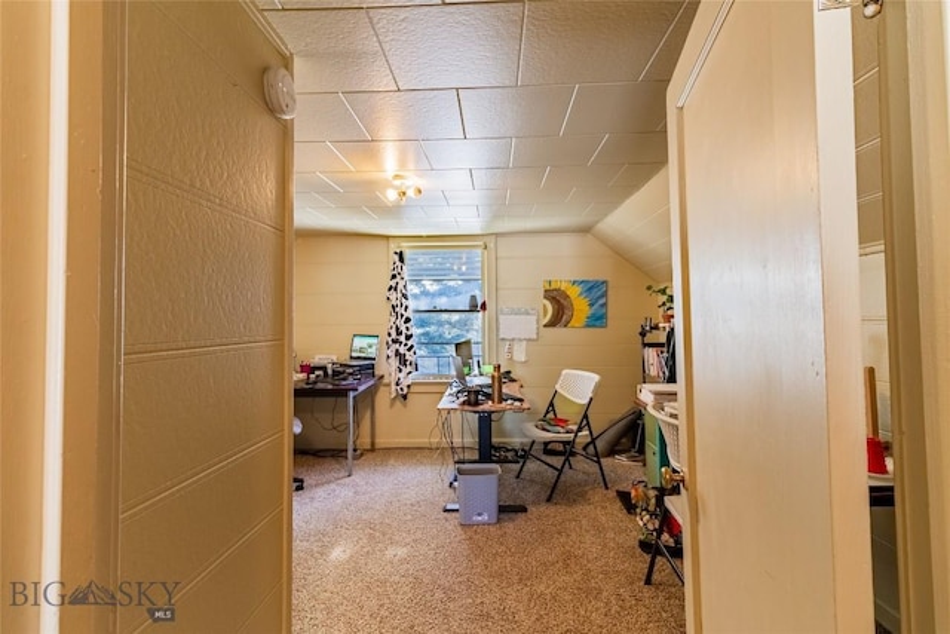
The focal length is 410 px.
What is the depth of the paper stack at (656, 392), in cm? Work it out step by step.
Endpoints: (636, 394), (677, 393)
Physical size ≈ 21.1 cm
Apparent size = √((677 − 636)² + (394 − 393)²) = 41 px
Distance = focal length × physical size ÷ apparent size = 410 × 21.1 ÷ 41 = 211.0 cm
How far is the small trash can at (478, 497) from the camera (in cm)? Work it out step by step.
Endpoints: (478, 463), (478, 524)
Physical size ≈ 39.9 cm
Apparent size = 524 − 463 = 61 px
Distance = focal length × physical size ÷ apparent size = 410 × 39.9 ÷ 61 = 268.2 cm
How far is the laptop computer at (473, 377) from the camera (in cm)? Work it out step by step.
Endpoints: (451, 358), (491, 383)
Physical size ≈ 38.9 cm
Apparent size = √((491 − 451)² + (383 − 358)²) = 47 px
Distance = focal length × physical size ÷ apparent size = 410 × 38.9 ÷ 47 = 339.3 cm
